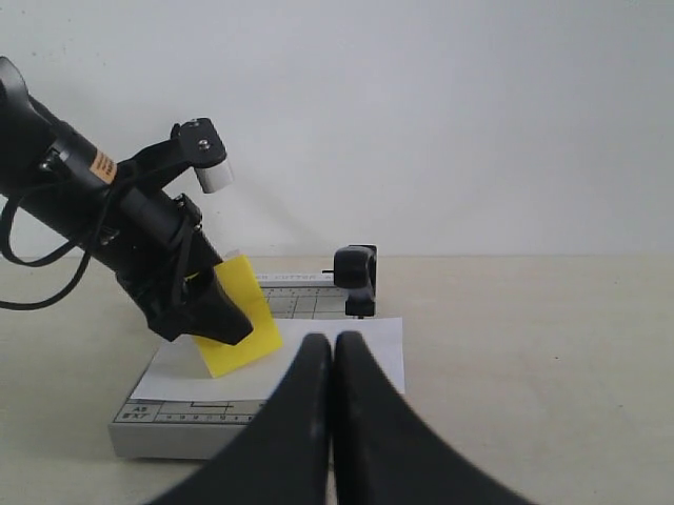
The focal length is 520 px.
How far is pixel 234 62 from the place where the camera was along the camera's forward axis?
2.017 ft

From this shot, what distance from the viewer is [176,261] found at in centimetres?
36.2

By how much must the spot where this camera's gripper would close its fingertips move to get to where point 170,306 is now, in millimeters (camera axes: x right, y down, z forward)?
(-112, 20, 234)

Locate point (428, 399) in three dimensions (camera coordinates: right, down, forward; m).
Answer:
(0.078, 0.143, 0.440)

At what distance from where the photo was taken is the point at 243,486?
0.203 feet

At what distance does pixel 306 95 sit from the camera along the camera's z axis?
2.040 ft

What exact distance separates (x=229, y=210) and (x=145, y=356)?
238 millimetres

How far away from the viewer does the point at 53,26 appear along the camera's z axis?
62.0 cm

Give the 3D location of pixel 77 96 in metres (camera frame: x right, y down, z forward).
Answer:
(-0.322, -0.167, 0.652)

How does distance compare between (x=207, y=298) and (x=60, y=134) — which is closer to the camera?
(x=60, y=134)

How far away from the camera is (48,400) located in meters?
0.466

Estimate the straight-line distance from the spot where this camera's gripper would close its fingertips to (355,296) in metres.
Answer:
0.369

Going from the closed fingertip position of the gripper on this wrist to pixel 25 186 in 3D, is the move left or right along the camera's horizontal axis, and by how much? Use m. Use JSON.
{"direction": "left", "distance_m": 0.184}

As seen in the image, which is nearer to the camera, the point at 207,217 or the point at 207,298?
the point at 207,298

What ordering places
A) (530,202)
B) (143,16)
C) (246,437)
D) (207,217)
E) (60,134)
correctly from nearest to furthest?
(246,437)
(60,134)
(143,16)
(530,202)
(207,217)

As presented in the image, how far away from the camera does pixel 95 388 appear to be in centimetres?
47.6

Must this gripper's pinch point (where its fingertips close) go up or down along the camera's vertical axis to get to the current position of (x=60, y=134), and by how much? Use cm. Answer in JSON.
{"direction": "up", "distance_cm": 9.0}

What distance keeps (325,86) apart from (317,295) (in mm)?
251

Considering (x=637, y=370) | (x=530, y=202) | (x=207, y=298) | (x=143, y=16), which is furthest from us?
(x=530, y=202)

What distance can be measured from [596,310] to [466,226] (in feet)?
0.603

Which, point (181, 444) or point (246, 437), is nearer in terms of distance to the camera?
point (246, 437)

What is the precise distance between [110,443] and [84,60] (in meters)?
0.451

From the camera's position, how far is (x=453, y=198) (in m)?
0.657

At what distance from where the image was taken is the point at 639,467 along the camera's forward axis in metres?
0.364

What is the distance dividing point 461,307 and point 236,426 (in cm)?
29.3

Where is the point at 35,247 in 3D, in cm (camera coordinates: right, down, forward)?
(-43.0, 2.5, 75.1)

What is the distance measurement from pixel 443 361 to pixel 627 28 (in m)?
0.405
